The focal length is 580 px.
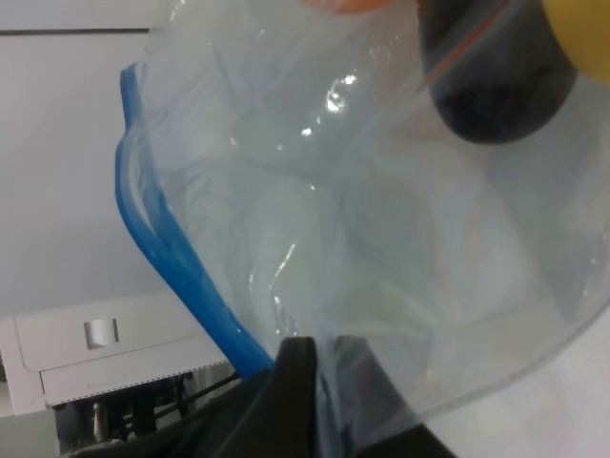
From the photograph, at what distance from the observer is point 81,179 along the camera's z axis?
0.845 meters

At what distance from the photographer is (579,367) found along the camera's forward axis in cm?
23.4

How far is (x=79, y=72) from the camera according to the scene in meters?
0.736

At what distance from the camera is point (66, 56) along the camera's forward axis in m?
0.718

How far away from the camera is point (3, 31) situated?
68.0cm

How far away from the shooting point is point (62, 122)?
775mm

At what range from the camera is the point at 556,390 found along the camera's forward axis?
94 millimetres
